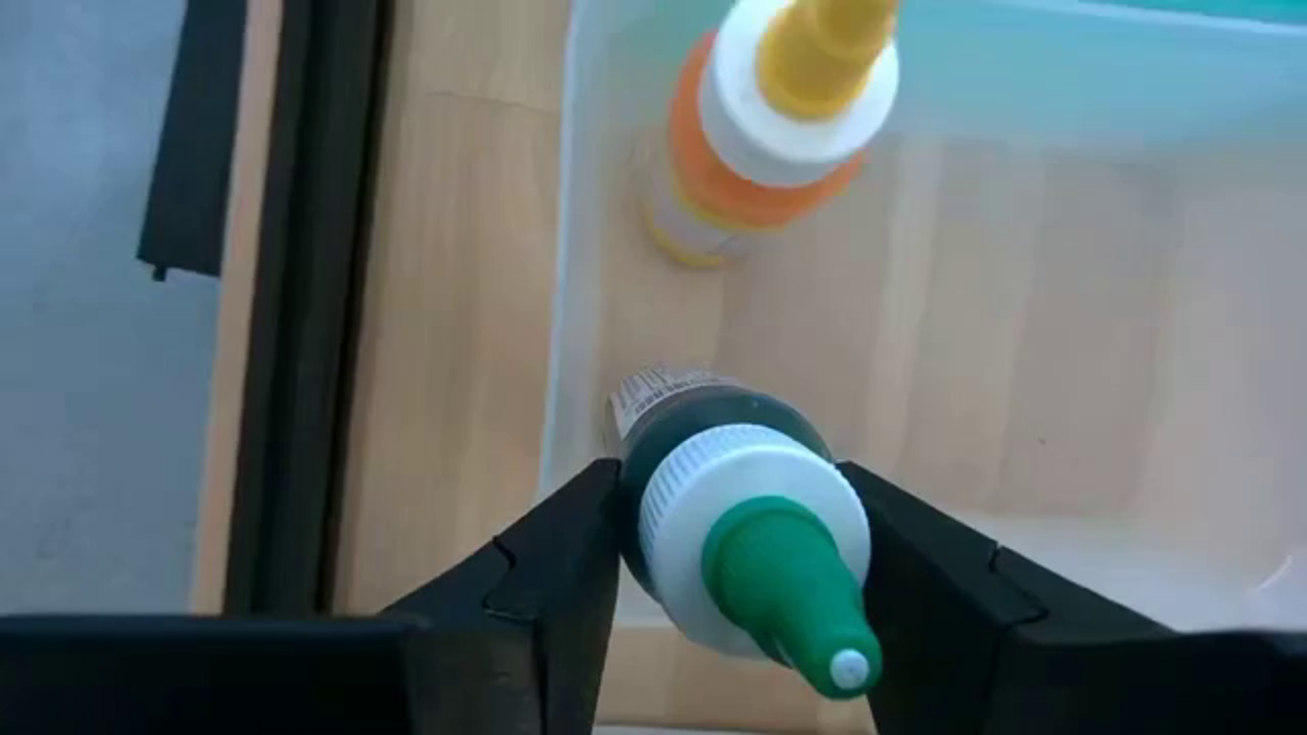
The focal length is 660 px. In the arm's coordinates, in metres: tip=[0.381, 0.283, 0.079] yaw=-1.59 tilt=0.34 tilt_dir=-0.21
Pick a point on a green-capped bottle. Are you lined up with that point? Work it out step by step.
Green-capped bottle: pixel (744, 525)
Where the gripper would land: (720, 489)
Offset right in the image ≈ -0.003 m
Offset up in the image ≈ 0.003 m
Image right, in the arm's axes = (cos(yaw), sin(yaw)) = (cos(-1.59), sin(-1.59)) = (-0.019, -1.000)
Image up, in the arm's axes = (-sin(yaw), cos(yaw)) = (1.000, -0.019)
Move = offset right * image right + offset up * image up = -0.003 * (-0.019, -1.000) + 0.003 * (1.000, -0.019) = (0.003, 0.003) m
New position = tip + move = (0.381, 0.283) + (0.003, 0.003) = (0.384, 0.286) m
Length of the move = sqrt(0.003^2 + 0.003^2) = 0.004 m
Lined up (within 0.02 m)? 0.004 < 0.02, so yes
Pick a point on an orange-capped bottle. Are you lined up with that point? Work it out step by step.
Orange-capped bottle: pixel (777, 113)
Where the gripper would land: (720, 489)
Offset right in the image ≈ 0.005 m
Offset up in the image ≈ 0.055 m
Image right, in the arm's axes = (cos(yaw), sin(yaw)) = (cos(-1.59), sin(-1.59)) = (-0.019, -1.000)
Image up, in the arm's axes = (-sin(yaw), cos(yaw)) = (1.000, -0.019)
Move = offset right * image right + offset up * image up = 0.005 * (-0.019, -1.000) + 0.055 * (1.000, -0.019) = (0.055, -0.006) m
New position = tip + move = (0.381, 0.283) + (0.055, -0.006) = (0.436, 0.277) m
Length of the move = sqrt(0.055^2 + (-0.006)^2) = 0.055 m
Lined up (within 0.02 m)? 0.055 >= 0.02, so no
